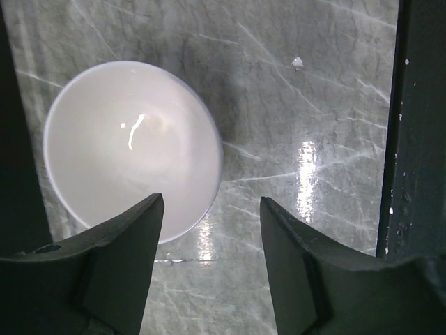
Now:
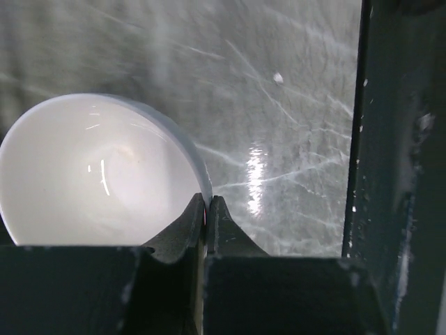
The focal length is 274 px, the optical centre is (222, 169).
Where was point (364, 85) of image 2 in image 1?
[405, 65]
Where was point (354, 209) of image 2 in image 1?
[391, 211]
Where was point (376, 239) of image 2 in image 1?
[420, 247]
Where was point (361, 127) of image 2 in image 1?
[400, 115]
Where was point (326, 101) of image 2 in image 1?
[356, 86]
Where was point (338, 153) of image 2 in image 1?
[371, 146]
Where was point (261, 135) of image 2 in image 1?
[279, 125]
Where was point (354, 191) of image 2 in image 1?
[391, 190]
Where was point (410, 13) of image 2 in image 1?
out of view
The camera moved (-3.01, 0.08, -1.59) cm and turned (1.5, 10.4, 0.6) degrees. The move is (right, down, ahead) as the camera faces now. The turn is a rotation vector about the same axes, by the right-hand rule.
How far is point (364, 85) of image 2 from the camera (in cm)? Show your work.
Same point in image 1: (405, 65)
Lens distortion: small
Corrected for the turn = (405, 65) rotated by (-1.5, -10.4, -0.6) degrees = (338, 81)
Disparity in x = 338 − 364 = -26 px
Pixels from centre = 338 − 222 = 116 px
Depth = (focal length × move right − pixels from centre × move ahead) / disparity = (274 × (-3.01) − 116 × (-1.59)) / (-26) = (-824.74 − (-184.44)) / (-26) = -640.3 / (-26) = 24.6 cm
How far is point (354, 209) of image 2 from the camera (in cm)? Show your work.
Same point in image 1: (391, 211)
Lens distortion: small
Corrected for the turn = (391, 211) rotated by (-1.5, -10.4, -0.6) degrees = (330, 213)
Disparity in x = 330 − 354 = -24 px
Pixels from centre = 330 − 222 = 108 px
Depth = (focal length × move right − pixels from centre × move ahead) / disparity = (274 × (-3.01) − 108 × (-1.59)) / (-24) = (-824.74 − (-171.72)) / (-24) = -653.02 / (-24) = 27.2 cm
